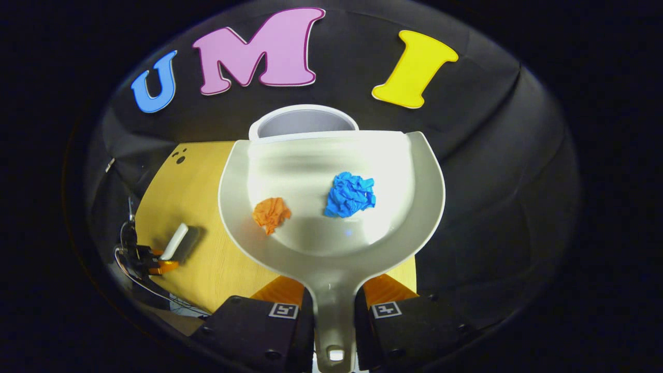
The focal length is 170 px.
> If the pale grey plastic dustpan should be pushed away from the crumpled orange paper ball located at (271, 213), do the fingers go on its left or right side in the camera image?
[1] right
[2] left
[2]
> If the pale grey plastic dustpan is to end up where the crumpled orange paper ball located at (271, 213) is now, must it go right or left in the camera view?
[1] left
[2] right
[1]
